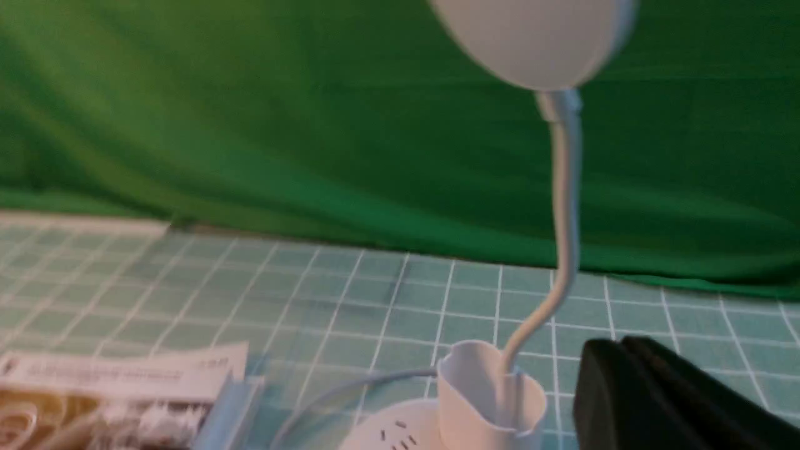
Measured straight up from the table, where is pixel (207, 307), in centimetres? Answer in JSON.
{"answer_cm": 0.0}

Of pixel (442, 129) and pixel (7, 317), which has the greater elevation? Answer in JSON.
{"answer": "pixel (442, 129)"}

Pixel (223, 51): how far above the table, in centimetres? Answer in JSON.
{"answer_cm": 19.1}

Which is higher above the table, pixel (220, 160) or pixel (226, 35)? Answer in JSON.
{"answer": "pixel (226, 35)"}

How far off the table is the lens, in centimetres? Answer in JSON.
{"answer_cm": 33.7}

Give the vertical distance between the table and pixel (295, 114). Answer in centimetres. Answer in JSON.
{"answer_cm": 13.3}

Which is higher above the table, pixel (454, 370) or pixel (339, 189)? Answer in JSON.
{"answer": "pixel (454, 370)"}

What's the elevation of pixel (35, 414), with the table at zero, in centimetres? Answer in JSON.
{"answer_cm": 3.6}

